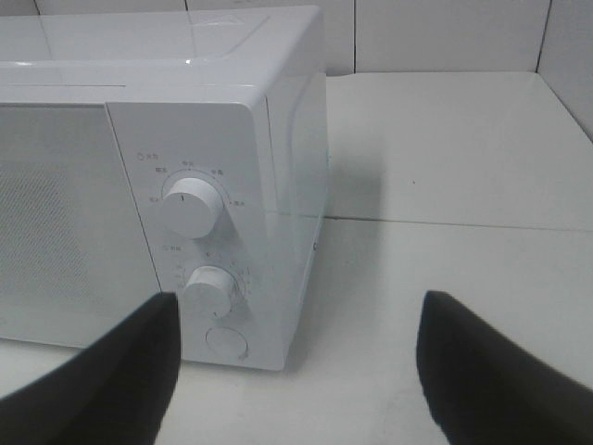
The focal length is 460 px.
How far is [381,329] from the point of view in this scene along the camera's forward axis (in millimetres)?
447

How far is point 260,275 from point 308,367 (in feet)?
0.42

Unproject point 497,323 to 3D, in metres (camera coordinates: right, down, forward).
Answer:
(0.192, 0.114, 0.446)

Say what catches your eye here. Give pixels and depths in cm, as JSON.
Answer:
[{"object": "tiled wall", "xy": [445, 38], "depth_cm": 100.8}]

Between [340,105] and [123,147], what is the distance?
0.71 metres

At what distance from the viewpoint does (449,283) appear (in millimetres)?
495

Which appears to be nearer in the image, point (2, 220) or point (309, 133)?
point (2, 220)

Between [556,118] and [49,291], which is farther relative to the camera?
[556,118]

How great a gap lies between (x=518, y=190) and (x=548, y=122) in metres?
0.26

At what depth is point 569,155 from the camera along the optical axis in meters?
0.71

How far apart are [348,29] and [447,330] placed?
1.02 meters

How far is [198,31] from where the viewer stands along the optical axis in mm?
438

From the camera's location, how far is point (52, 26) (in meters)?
0.50

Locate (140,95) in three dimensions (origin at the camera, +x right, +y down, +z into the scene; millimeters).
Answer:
(-97, -67, 288)

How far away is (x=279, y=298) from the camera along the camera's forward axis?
0.36 m

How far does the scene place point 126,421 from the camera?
8.5 cm

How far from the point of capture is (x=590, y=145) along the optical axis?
74.0 centimetres

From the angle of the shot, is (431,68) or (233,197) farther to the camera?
(431,68)
